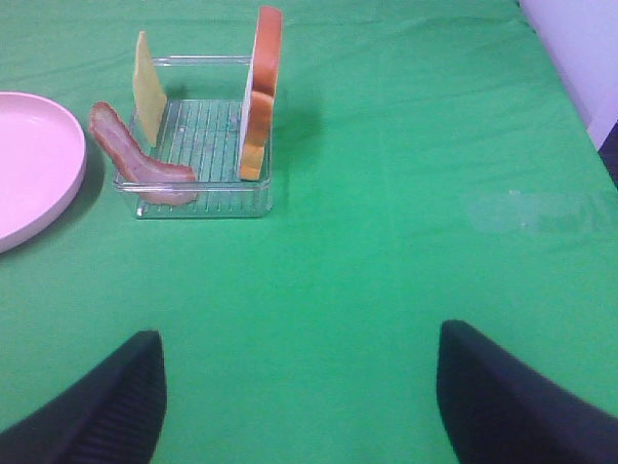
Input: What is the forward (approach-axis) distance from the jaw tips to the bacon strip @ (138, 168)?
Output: 338 mm in the pointing direction.
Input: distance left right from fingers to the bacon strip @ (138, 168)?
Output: Roughly 129 mm to the left for the bacon strip @ (138, 168).
